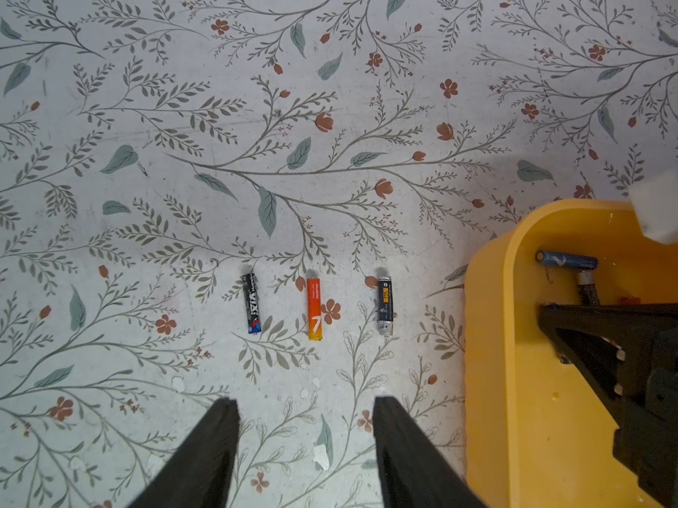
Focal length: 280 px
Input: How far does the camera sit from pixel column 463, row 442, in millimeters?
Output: 220 mm.
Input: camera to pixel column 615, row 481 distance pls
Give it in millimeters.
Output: 224 mm.
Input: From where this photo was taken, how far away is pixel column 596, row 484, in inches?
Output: 8.7 in.
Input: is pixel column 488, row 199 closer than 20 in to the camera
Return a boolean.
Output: True
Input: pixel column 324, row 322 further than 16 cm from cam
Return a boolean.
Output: True
